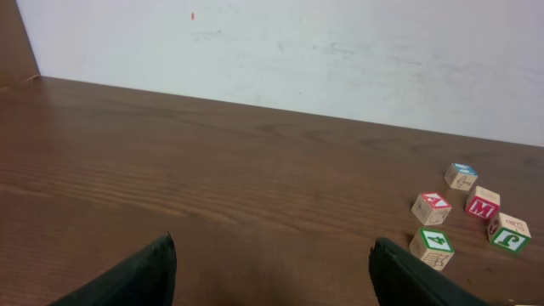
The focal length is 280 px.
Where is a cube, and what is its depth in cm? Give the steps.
Position in the image: (431, 208)
Edges: (418, 196), (443, 221)
Span in the image = √((443 − 418)² + (221 − 196)²) = 35 px
Actual span ≈ 4.4 cm
Depth = focal length × actual span / span in the image = 280 × 4.4 / 35 = 35.2 cm
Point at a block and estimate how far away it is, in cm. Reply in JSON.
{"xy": [431, 247], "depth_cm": 28.3}
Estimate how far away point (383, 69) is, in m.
0.555
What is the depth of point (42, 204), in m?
0.311
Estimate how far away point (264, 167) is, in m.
0.423
